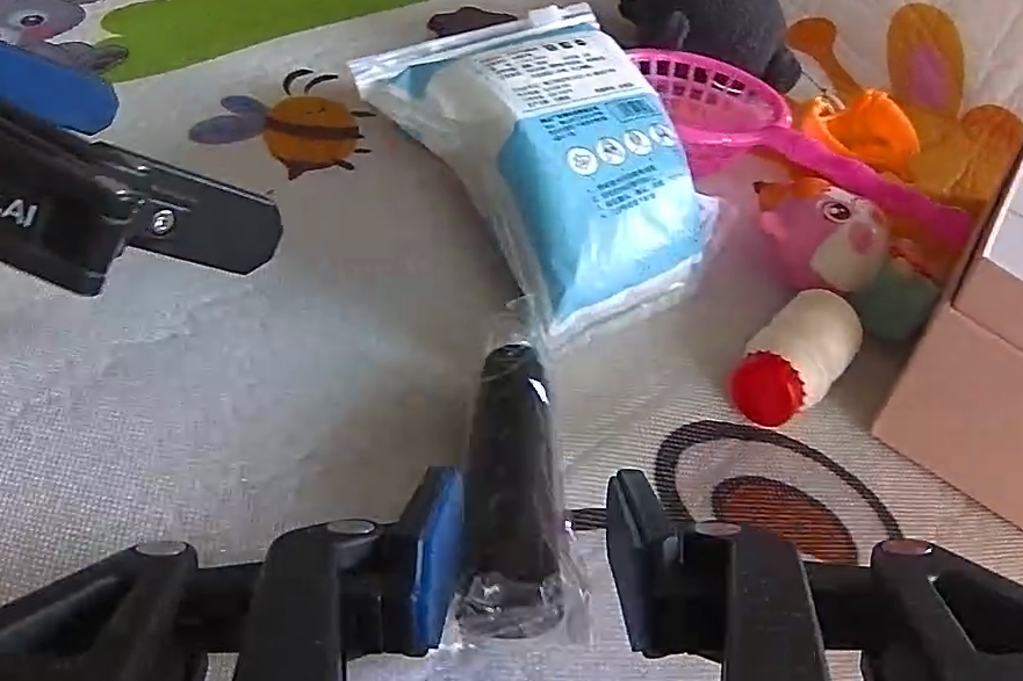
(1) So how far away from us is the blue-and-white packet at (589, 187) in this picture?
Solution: 24.5cm
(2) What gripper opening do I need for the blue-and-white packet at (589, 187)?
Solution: 7.0cm
